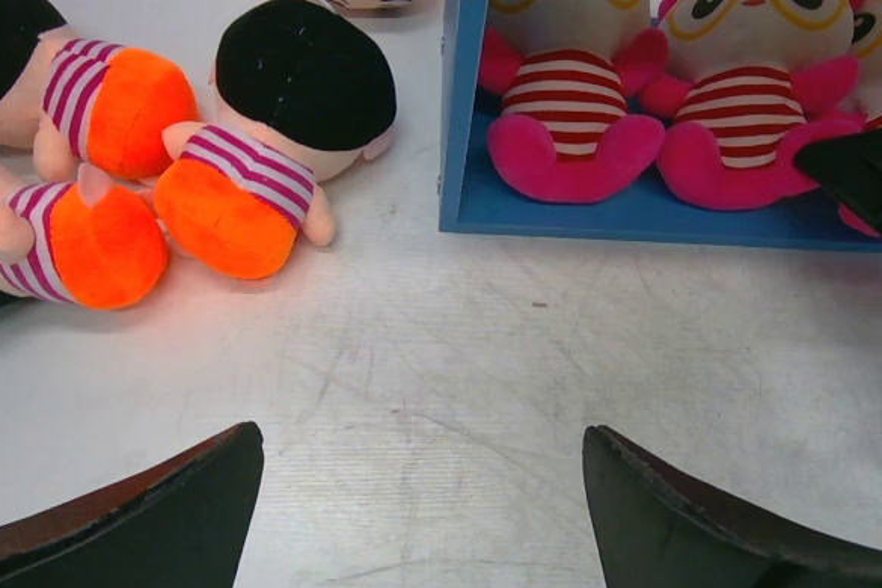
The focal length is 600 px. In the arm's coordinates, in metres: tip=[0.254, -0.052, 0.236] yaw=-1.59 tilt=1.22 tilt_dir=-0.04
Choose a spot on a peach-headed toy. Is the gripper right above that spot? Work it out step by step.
Peach-headed toy: pixel (58, 94)
Where the gripper would land: (415, 518)
Error right in the picture ~ -0.230 m
Error up in the picture ~ 0.246 m
Picture right, in the arm's axes = (cos(yaw), sin(yaw)) = (cos(-1.59), sin(-1.59)) = (-0.019, -1.000)
Picture up, in the arm's axes = (-sin(yaw), cos(yaw)) = (1.000, -0.019)
Move = error right * picture right + error up * picture up = -0.230 * (-0.019, -1.000) + 0.246 * (1.000, -0.019) = (0.250, 0.225) m
Target = tip + move = (0.254, -0.052) + (0.250, 0.225) = (0.504, 0.173) m
Length of the move = sqrt(0.250**2 + 0.225**2) = 0.336 m
Lined up (within 0.02 m)? 0.336 >= 0.02, so no
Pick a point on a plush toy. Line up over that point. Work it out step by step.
Plush toy: pixel (563, 61)
Where the gripper would land: (415, 518)
Error right in the picture ~ 0.084 m
Error up in the picture ~ 0.272 m
Picture right, in the arm's axes = (cos(yaw), sin(yaw)) = (cos(-1.59), sin(-1.59)) = (-0.019, -1.000)
Picture up, in the arm's axes = (-sin(yaw), cos(yaw)) = (1.000, -0.019)
Move = error right * picture right + error up * picture up = 0.084 * (-0.019, -1.000) + 0.272 * (1.000, -0.019) = (0.270, -0.089) m
Target = tip + move = (0.254, -0.052) + (0.270, -0.089) = (0.524, -0.141) m
Length of the move = sqrt(0.270**2 + (-0.089)**2) = 0.284 m
Already lined up (within 0.02 m)? 0.284 >= 0.02, so no
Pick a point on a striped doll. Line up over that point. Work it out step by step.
Striped doll: pixel (760, 68)
Where the gripper would land: (415, 518)
Error right in the picture ~ 0.210 m
Error up in the picture ~ 0.272 m
Picture right, in the arm's axes = (cos(yaw), sin(yaw)) = (cos(-1.59), sin(-1.59)) = (-0.019, -1.000)
Picture up, in the arm's axes = (-sin(yaw), cos(yaw)) = (1.000, -0.019)
Move = error right * picture right + error up * picture up = 0.210 * (-0.019, -1.000) + 0.272 * (1.000, -0.019) = (0.268, -0.215) m
Target = tip + move = (0.254, -0.052) + (0.268, -0.215) = (0.522, -0.267) m
Length of the move = sqrt(0.268**2 + (-0.215)**2) = 0.344 m
Already lined up (within 0.02 m)? 0.344 >= 0.02, so no
